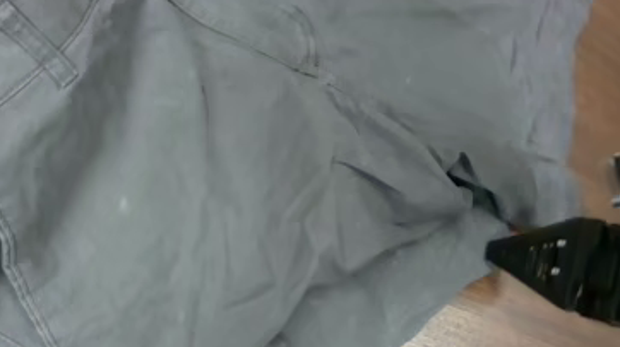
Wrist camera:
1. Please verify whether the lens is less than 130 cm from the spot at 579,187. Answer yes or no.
Yes
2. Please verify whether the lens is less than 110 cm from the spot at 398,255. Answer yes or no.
Yes
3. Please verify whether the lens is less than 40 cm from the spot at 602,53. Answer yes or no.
No
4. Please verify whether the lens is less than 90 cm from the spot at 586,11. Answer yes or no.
Yes
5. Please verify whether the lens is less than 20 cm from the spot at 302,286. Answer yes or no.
No
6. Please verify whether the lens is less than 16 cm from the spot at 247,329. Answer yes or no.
No
